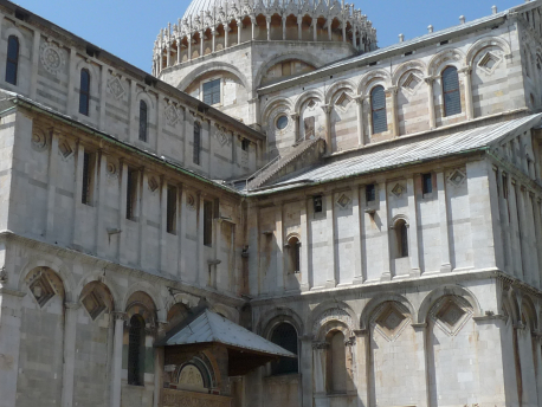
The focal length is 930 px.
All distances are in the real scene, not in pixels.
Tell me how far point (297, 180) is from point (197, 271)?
19.8 ft

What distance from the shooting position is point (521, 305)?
33.1 meters

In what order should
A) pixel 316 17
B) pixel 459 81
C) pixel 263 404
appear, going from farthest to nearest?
pixel 316 17
pixel 459 81
pixel 263 404

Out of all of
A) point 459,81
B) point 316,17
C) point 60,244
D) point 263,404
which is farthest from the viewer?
point 316,17

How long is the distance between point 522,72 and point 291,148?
11294 millimetres

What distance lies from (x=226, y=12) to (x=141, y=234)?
20.6 meters

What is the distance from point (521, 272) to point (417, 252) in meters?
3.99

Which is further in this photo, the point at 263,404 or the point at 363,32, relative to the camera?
the point at 363,32

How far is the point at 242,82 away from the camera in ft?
157

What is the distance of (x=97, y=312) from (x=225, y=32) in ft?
76.9

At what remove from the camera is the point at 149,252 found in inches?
1283

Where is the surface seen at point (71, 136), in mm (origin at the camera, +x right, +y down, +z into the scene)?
(-6579, -2209, 30494)

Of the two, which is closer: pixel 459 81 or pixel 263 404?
pixel 263 404

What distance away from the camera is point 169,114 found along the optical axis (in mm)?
40641

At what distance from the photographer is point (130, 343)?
3114cm

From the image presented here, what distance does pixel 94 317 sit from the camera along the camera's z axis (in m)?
29.8

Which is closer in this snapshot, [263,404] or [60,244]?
[60,244]

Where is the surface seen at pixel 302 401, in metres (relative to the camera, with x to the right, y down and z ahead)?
(1.16, 7.32, 34.33)

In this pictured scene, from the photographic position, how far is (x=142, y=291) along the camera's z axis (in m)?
31.5

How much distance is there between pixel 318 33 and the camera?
49.4m

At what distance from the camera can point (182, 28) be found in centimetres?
5115

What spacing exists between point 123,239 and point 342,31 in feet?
75.2

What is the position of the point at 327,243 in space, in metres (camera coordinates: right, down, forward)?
(2.15, 1.51, 35.51)
